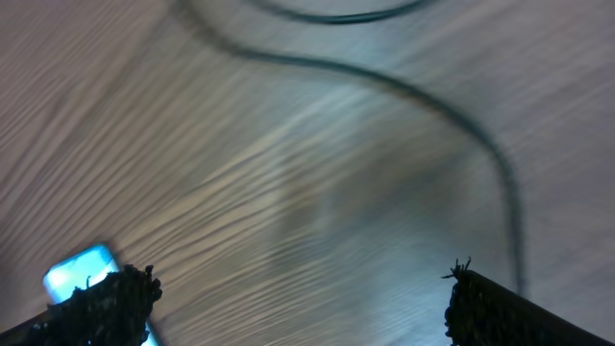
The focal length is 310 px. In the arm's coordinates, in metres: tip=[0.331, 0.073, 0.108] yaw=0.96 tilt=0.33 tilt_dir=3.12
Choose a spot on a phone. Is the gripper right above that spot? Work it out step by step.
Phone: pixel (92, 263)
Going straight down, the gripper lands at: (338, 196)
Gap right in the picture ≈ -0.197 m
Gap up in the picture ≈ -0.065 m
Picture right, in the arm's axes = (cos(yaw), sin(yaw)) = (cos(0.96), sin(0.96)) = (0.574, 0.819)
Picture up, in the arm's axes = (-sin(yaw), cos(yaw)) = (-0.819, 0.574)
Move = gap right × picture right + gap up × picture up = -0.197 × (0.574, 0.819) + (-0.065) × (-0.819, 0.574) = (-0.060, -0.199) m
Goal = tip + move = (0.331, 0.073) + (-0.060, -0.199) = (0.271, -0.126) m
Length of the move = √((-0.060)² + (-0.199)²) = 0.208 m
Lined up (within 0.02 m)? 0.208 ≥ 0.02, so no
